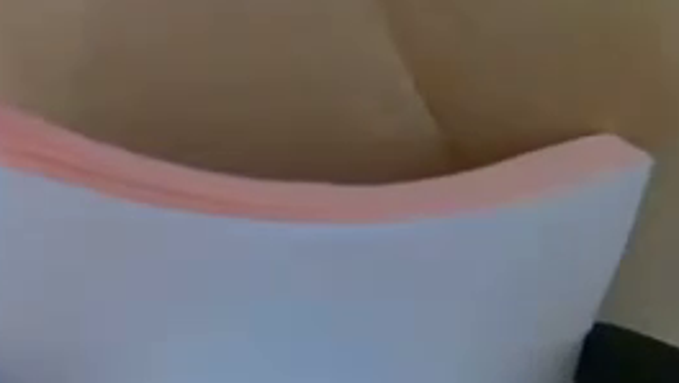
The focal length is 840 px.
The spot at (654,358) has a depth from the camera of 9.9 cm.
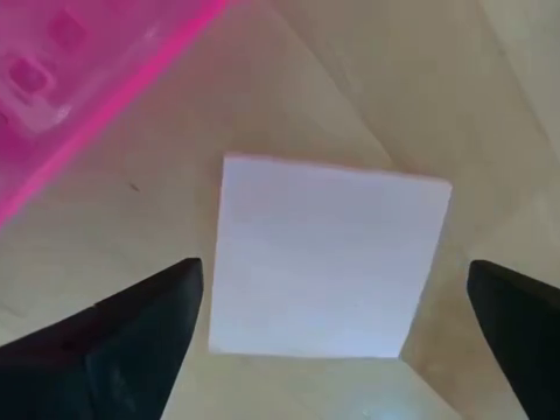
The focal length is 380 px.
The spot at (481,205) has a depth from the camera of 13.1 cm.
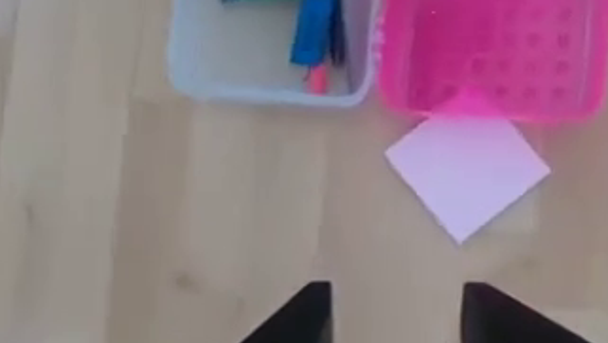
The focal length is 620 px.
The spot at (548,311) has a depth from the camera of 37.1 cm.
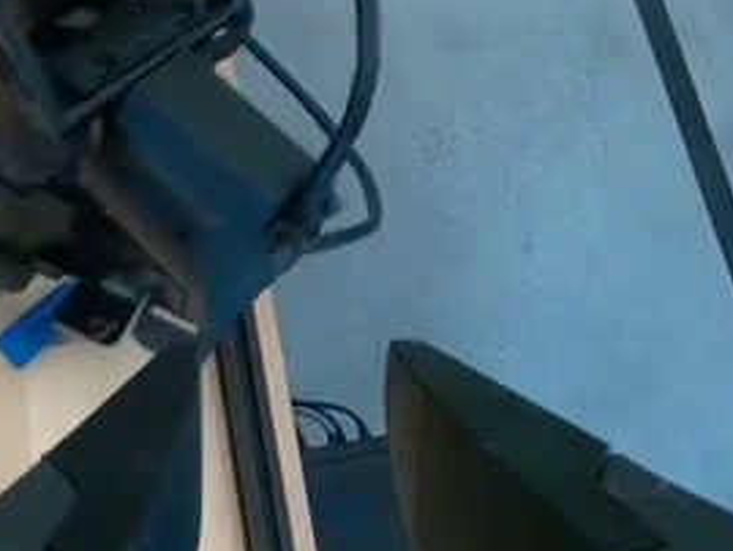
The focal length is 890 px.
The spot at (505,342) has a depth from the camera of 159.1 cm.
